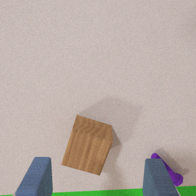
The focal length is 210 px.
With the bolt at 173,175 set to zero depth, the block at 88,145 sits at -3.9 centimetres.
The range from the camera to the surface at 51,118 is 21.6 centimetres.
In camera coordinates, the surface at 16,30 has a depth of 19.1 centimetres.
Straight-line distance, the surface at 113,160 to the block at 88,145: 6.0 centimetres.
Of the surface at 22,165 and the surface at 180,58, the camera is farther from the surface at 22,165.
